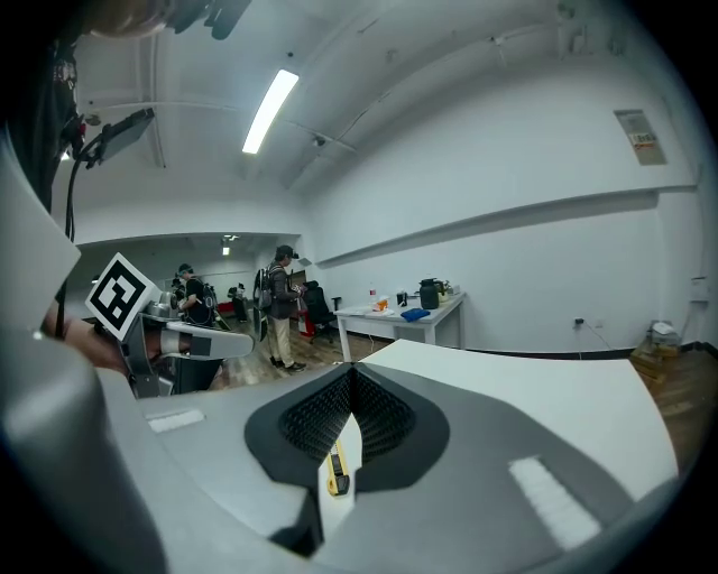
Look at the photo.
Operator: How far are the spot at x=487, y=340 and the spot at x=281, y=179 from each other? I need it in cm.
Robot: ~417 cm
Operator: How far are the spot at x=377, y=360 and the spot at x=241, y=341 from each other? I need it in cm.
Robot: ~49 cm
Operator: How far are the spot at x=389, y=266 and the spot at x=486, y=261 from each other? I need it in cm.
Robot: ~116 cm
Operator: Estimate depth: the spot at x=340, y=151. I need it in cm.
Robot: It's roughly 223 cm from the lens.
